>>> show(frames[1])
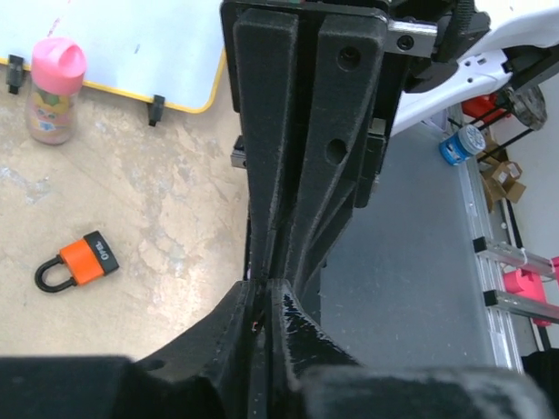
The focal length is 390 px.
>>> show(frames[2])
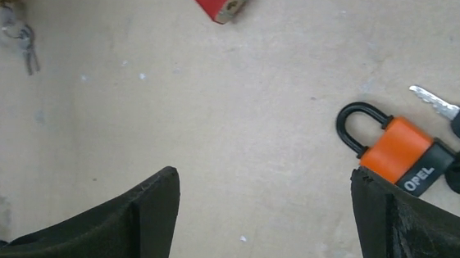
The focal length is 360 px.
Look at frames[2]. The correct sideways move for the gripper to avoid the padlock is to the left.
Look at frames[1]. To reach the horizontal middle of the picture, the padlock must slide right.
